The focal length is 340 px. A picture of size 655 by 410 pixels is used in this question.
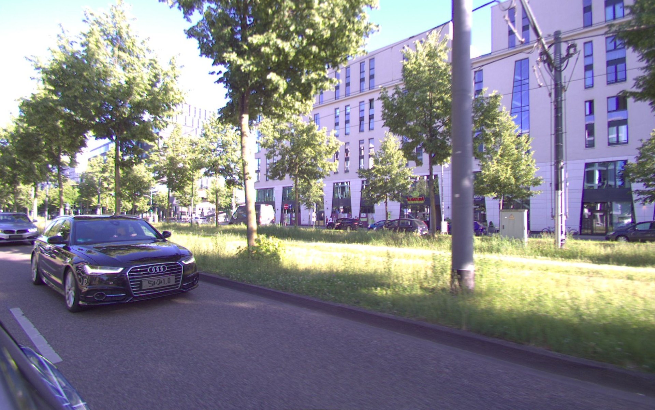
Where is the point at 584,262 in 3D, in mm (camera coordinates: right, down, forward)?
(7598, 1647, 9850)

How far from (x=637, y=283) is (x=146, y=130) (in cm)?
1673

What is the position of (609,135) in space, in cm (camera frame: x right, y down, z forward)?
(2689, -619, 3194)

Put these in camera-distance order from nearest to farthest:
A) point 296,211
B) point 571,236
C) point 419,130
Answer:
point 571,236 < point 419,130 < point 296,211

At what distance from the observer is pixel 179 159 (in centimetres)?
3703

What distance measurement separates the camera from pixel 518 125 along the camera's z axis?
2528 cm

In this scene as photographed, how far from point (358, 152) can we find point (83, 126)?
3933 centimetres

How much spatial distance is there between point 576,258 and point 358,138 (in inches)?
1641

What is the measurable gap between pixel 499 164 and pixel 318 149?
1377 cm

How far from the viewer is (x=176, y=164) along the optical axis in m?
35.6

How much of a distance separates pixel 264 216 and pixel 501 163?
22099 millimetres

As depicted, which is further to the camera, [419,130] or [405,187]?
[405,187]

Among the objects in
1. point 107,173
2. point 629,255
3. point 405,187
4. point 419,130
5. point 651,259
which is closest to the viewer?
point 651,259

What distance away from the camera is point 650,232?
848 inches

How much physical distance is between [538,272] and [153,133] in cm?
1509

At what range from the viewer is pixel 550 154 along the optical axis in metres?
34.8

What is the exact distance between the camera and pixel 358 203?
50.6 metres

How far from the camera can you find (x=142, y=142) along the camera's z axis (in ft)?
50.7

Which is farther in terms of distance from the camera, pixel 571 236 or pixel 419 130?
pixel 419 130

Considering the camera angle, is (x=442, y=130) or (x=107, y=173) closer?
(x=442, y=130)

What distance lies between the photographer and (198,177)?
39.6 meters

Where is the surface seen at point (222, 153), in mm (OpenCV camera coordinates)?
(-8999, -4412, 30556)

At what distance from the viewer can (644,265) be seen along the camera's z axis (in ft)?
30.6
